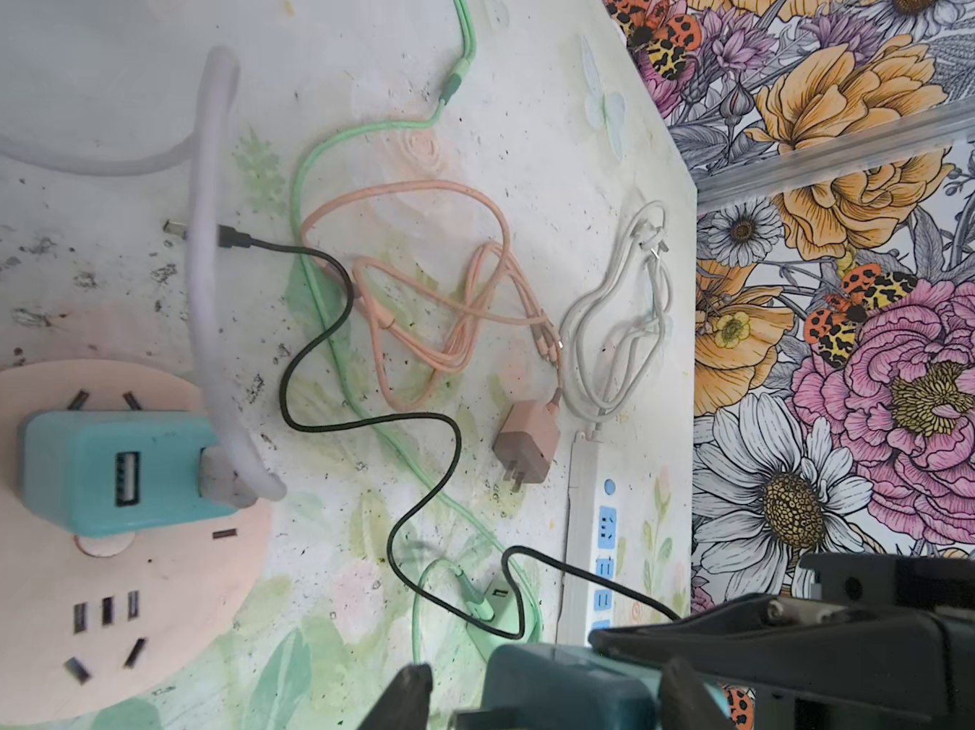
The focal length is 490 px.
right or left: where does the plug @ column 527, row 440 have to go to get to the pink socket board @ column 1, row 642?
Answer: left
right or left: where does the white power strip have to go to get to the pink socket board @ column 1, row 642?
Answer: left
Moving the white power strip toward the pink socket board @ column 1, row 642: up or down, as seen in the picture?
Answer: down
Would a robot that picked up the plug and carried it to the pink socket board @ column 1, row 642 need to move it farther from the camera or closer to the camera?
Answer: closer
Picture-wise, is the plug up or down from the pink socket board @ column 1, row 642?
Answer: up
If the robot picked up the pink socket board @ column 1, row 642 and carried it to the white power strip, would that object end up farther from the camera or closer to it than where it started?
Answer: farther
